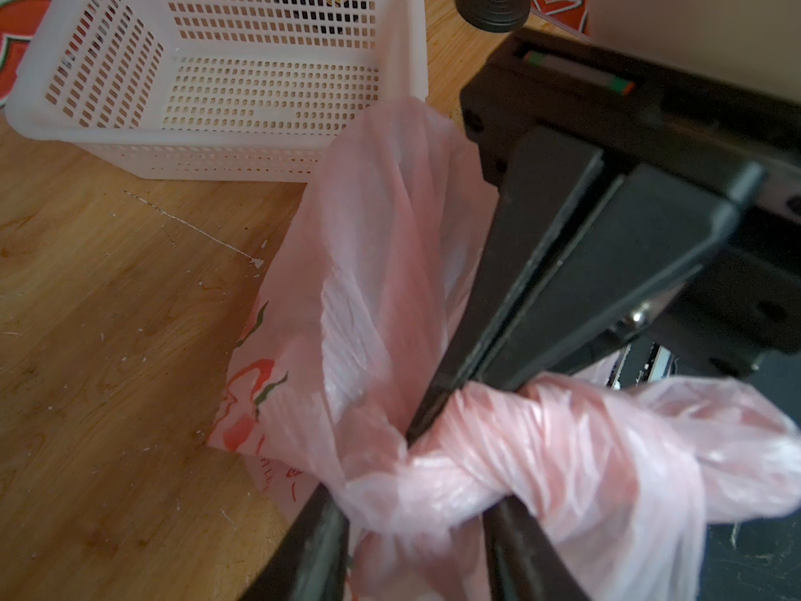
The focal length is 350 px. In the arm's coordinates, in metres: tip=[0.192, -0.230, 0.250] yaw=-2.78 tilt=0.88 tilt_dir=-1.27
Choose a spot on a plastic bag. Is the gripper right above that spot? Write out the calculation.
Plastic bag: at (630, 466)
Going straight down, the gripper lands at: (414, 477)
Gap right in the picture ≈ 0.044 m
Gap up in the picture ≈ 0.004 m
Picture right, in the arm's axes = (cos(yaw), sin(yaw)) = (cos(-2.78), sin(-2.78)) = (-0.935, -0.354)
Picture up, in the arm's axes = (-sin(yaw), cos(yaw)) = (0.354, -0.935)
Move = gap right * picture right + gap up * picture up = 0.044 * (-0.935, -0.354) + 0.004 * (0.354, -0.935) = (-0.040, -0.019) m
New position = tip + move = (0.192, -0.230) + (-0.040, -0.019) = (0.152, -0.249) m
Length of the move = sqrt((-0.040)^2 + (-0.019)^2) = 0.044 m
Lined up (within 0.02 m)? 0.044 >= 0.02, so no
